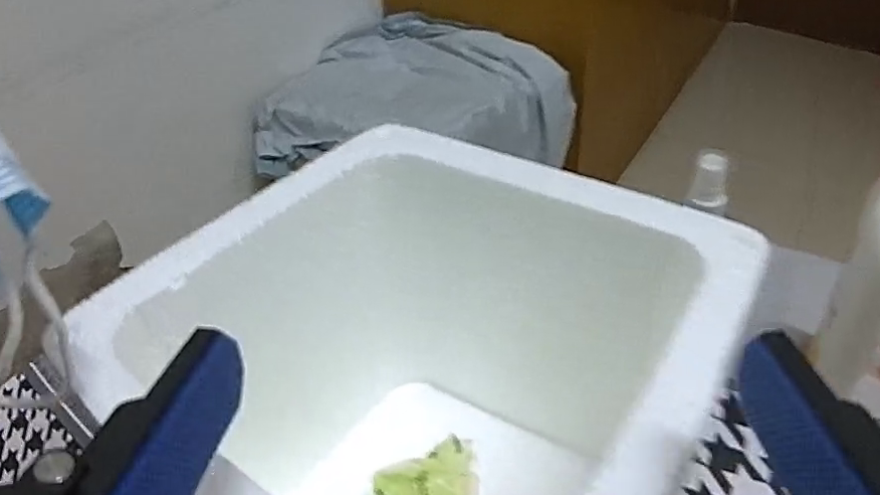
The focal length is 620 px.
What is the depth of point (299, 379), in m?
0.240
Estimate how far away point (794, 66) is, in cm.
293.0
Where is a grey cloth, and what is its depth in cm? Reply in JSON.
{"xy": [473, 86], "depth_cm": 129.4}
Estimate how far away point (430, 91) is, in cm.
129.0
